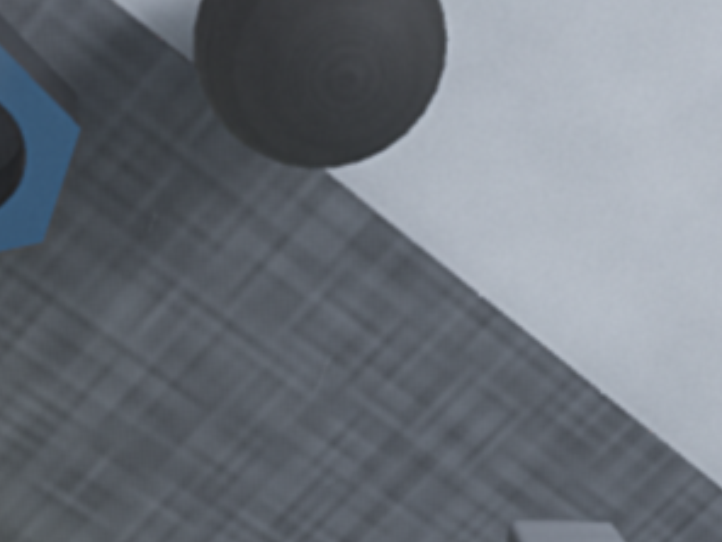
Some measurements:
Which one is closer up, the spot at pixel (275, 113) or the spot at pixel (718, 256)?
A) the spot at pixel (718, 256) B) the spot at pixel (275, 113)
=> B) the spot at pixel (275, 113)
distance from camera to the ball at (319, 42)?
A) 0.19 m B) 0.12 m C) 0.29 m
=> A) 0.19 m
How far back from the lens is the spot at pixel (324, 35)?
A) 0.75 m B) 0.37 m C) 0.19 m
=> C) 0.19 m
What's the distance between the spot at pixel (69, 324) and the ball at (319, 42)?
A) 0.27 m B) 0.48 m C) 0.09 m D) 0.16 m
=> C) 0.09 m
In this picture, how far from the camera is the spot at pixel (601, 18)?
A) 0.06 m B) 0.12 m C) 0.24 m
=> C) 0.24 m
